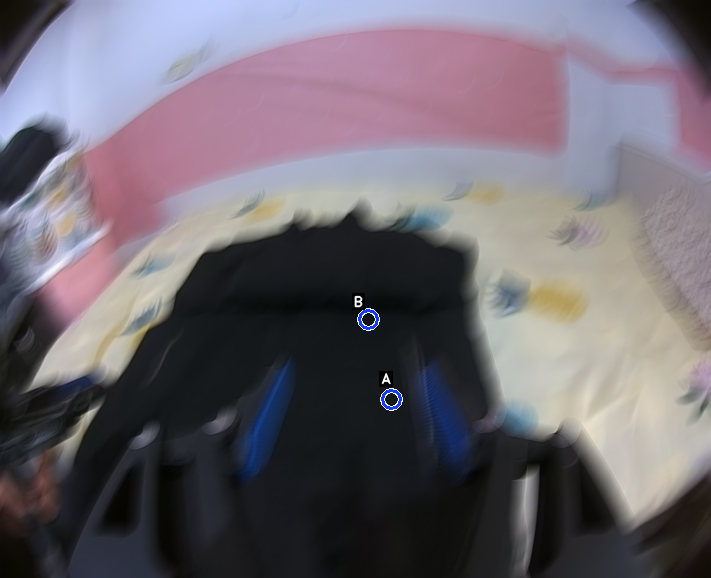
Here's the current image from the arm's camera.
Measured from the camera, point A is two hundred forty-six millimetres away.
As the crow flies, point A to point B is one hundred thirty-two millimetres.
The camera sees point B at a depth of three hundred fifty-six millimetres.
